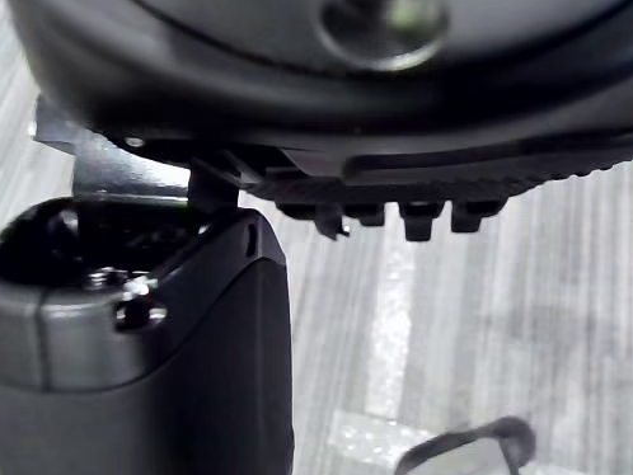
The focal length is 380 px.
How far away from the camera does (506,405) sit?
1.636 ft

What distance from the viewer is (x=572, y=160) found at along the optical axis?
0.203 ft

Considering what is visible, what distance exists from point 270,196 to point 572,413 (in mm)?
590

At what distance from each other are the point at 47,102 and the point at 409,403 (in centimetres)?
56.0

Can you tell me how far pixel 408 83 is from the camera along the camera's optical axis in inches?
1.96

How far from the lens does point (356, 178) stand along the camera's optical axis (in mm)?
68

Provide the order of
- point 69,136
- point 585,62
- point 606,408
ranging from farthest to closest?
point 606,408
point 69,136
point 585,62

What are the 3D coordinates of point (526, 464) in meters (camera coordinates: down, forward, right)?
(0.294, 0.463, 0.272)

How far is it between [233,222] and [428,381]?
540 millimetres

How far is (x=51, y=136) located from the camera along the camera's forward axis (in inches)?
2.66

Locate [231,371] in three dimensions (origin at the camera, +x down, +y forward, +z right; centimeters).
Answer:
(2.4, 6.8, -1.5)

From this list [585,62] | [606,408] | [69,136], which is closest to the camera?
[585,62]

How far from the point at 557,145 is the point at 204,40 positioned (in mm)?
53

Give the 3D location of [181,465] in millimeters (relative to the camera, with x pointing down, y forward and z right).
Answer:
(33, 57, -20)

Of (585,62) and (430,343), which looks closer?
(585,62)

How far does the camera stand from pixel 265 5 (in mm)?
46

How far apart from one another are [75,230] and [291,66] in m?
0.043

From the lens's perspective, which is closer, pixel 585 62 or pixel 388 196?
pixel 585 62

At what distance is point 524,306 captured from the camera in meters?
0.534

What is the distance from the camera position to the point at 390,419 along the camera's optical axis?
527 mm

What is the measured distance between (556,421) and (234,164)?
1.948 feet

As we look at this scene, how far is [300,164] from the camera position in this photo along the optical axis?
65 mm
